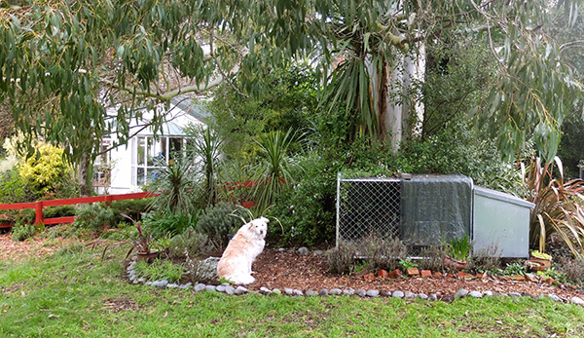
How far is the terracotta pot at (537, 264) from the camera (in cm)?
528.5
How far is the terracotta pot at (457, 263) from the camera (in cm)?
514.8
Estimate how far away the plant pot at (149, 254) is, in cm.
588.3
